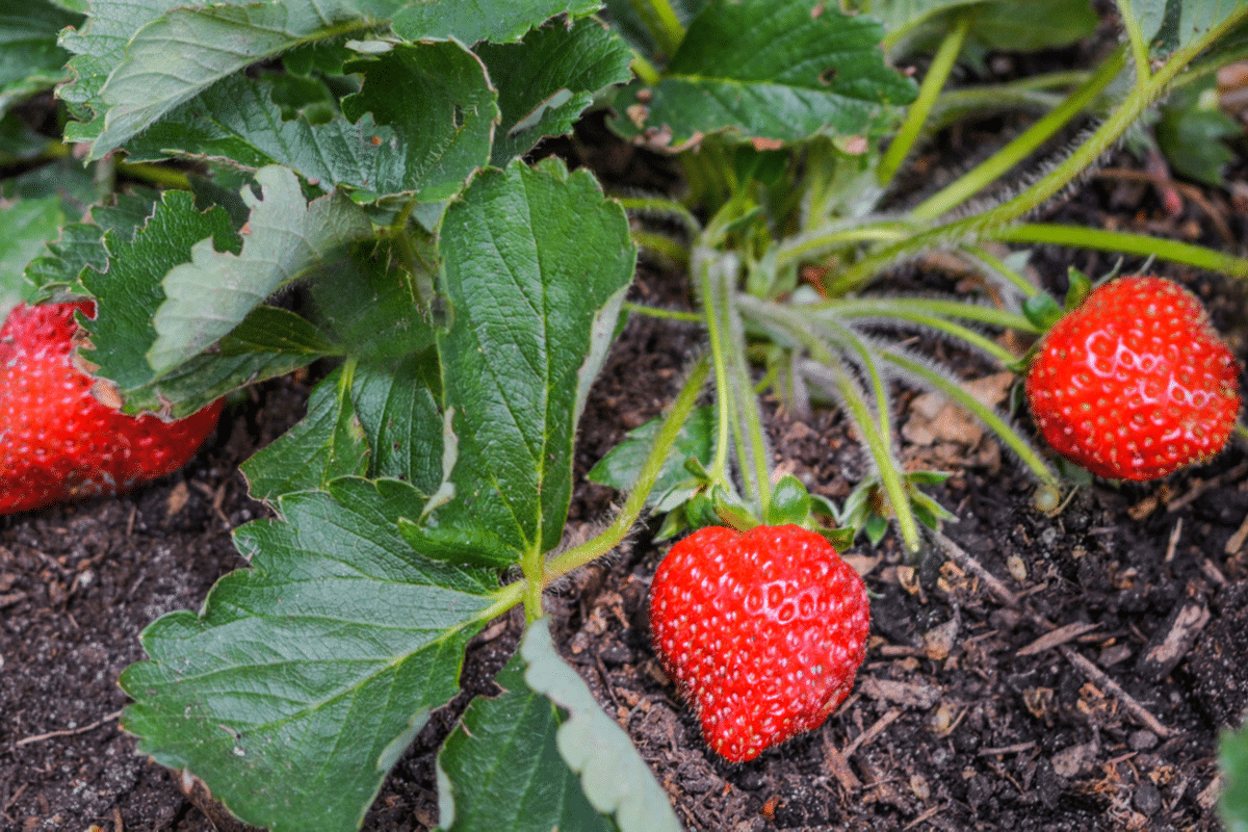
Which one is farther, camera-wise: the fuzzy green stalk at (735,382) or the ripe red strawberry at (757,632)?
The fuzzy green stalk
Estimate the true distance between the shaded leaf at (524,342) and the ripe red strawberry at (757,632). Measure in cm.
5.3 cm
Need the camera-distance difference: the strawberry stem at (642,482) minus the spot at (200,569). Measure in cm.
-3.2 cm
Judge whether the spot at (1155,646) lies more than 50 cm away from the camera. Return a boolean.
False
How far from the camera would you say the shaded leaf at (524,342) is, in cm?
19.5 cm
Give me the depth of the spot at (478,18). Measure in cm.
19.9 cm
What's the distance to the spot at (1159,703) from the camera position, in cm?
22.1 cm
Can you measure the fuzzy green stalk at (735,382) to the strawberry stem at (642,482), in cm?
3.2 cm
